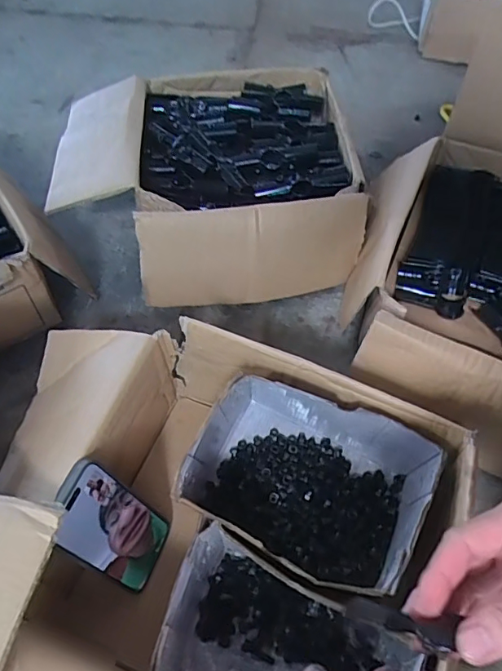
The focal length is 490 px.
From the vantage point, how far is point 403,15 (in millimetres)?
1270

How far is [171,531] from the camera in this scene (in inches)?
19.81

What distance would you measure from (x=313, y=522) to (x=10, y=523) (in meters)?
0.271

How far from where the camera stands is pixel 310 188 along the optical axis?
26.80 inches

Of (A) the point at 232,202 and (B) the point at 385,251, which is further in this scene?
(A) the point at 232,202

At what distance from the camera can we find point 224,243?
644 mm

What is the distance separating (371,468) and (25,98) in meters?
0.968

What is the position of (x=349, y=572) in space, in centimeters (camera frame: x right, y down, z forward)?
(9.0, 21.7, 45.0)

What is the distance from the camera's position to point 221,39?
1207 mm

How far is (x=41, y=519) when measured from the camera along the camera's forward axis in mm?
368

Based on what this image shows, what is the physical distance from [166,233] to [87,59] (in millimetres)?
708

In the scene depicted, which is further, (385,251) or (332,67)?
(332,67)

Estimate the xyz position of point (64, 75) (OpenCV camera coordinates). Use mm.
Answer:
(-393, -547, 1038)

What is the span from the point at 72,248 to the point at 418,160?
20.65 inches

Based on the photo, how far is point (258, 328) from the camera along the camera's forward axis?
0.682 meters

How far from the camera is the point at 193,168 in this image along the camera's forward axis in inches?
27.31

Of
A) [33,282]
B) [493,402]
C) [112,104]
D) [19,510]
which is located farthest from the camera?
[112,104]

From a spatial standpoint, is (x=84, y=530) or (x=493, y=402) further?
(x=493, y=402)

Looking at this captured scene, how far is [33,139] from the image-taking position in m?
0.928

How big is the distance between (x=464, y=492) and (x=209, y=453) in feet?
0.857

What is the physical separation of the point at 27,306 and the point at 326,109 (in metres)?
0.559

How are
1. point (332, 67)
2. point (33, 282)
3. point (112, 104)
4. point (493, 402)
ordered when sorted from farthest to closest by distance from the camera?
point (332, 67), point (112, 104), point (33, 282), point (493, 402)

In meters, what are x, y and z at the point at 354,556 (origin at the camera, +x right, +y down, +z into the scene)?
(0.097, 0.207, 0.462)
